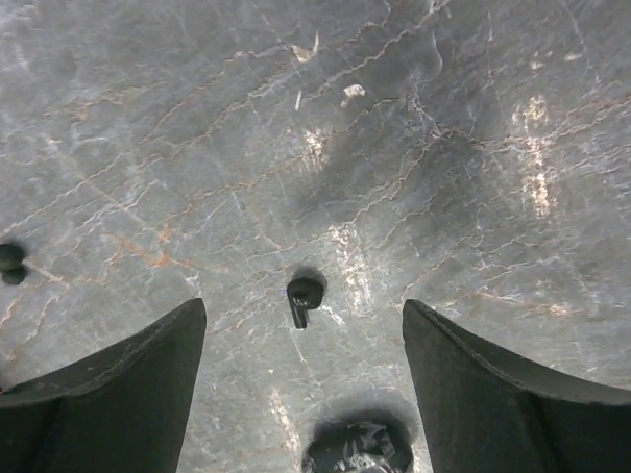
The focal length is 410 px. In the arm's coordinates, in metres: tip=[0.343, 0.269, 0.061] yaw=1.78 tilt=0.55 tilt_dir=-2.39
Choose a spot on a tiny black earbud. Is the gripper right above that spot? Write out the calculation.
Tiny black earbud: at (305, 292)
Spot straight below the gripper: (335, 256)
Offset right in the image: about -0.013 m
Offset up in the image: about -0.018 m
Image right, in the arm's axes = (cos(yaw), sin(yaw)) = (cos(1.78), sin(1.78)) = (-0.208, 0.978)
Image up, in the arm's axes = (-sin(yaw), cos(yaw)) = (-0.978, -0.208)
Move = offset right * image right + offset up * image up = -0.013 * (-0.208, 0.978) + (-0.018) * (-0.978, -0.208) = (0.020, -0.009) m
Target = tip + move = (0.343, 0.269) + (0.020, -0.009) = (0.363, 0.260) m
Distance to move = sqrt(0.020^2 + (-0.009)^2) = 0.022 m
Lined up (within 0.02 m)? 0.022 >= 0.02, so no
